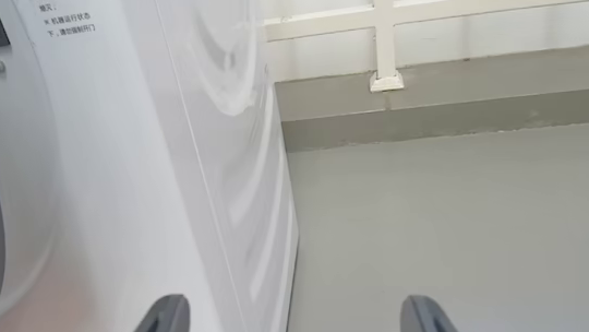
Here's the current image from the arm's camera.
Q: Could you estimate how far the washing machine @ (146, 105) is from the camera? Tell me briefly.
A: The depth is 12.4 inches.
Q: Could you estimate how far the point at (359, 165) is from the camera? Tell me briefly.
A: The depth is 40.6 inches.
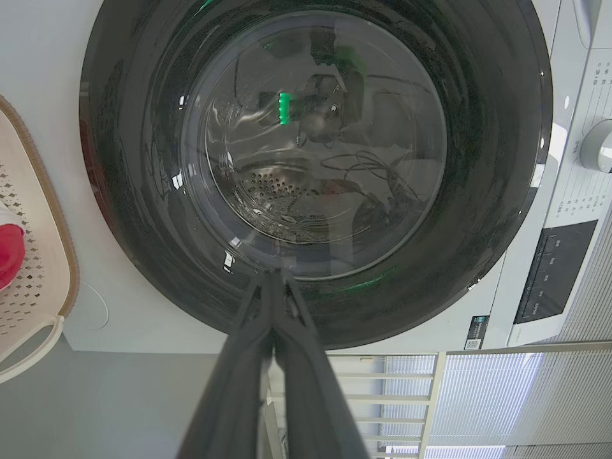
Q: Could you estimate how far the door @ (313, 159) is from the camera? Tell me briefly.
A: The depth is 13.7 inches.
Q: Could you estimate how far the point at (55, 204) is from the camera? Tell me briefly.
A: The depth is 13.6 inches.
